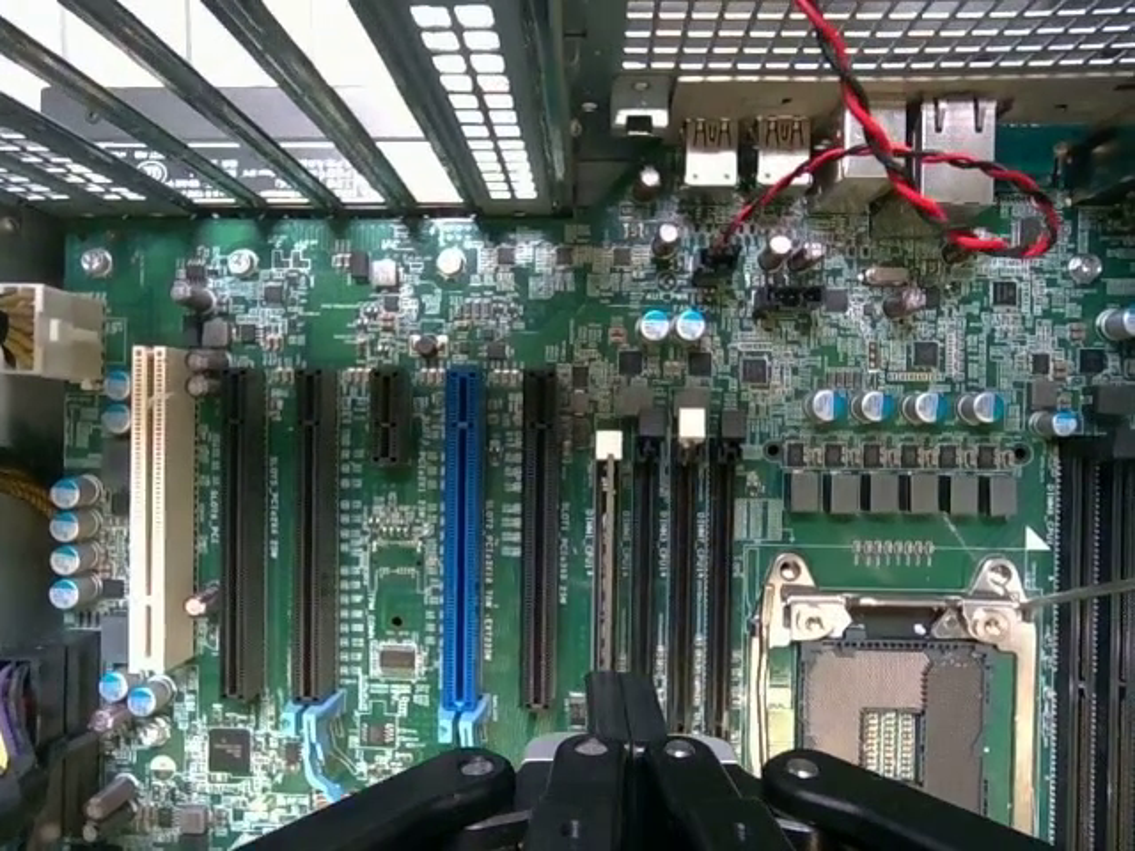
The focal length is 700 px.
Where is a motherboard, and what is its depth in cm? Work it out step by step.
Pixel: (412, 474)
Edge pixels: (53, 525), (1061, 510)
Apparent size = √((1061 - 53)² + (525 - 510)²) = 1008 px
True size ≈ 27.3 cm
Distance from the camera = focal length · true size / apparent size = 700 · 27.3 / 1008 = 19.0 cm
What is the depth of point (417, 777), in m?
0.089
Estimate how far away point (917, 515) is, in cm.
18.8
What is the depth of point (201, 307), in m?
0.192
